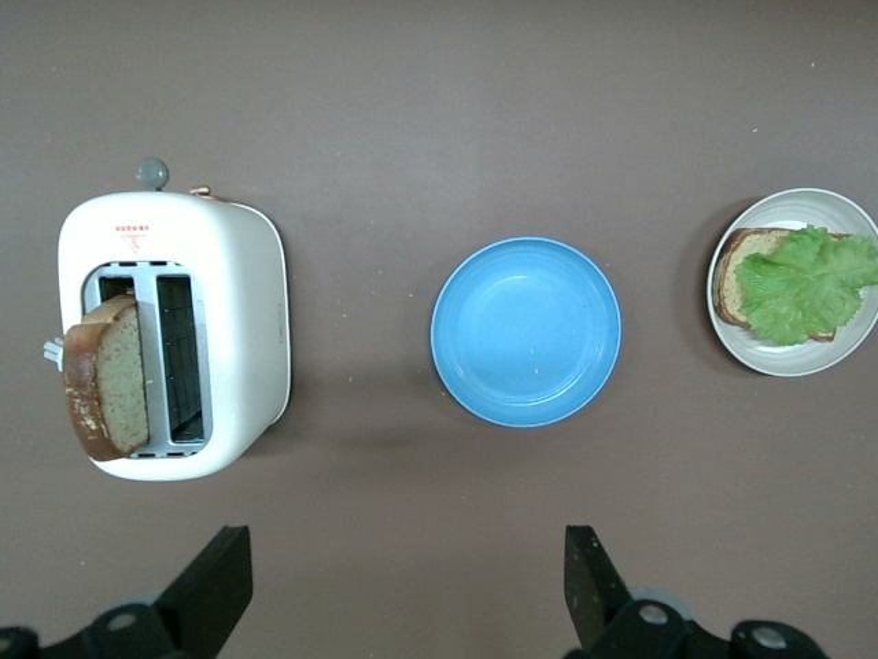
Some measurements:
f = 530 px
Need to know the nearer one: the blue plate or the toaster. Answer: toaster
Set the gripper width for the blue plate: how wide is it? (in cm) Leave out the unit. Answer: 19.8
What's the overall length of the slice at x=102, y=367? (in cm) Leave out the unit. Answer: 10.3
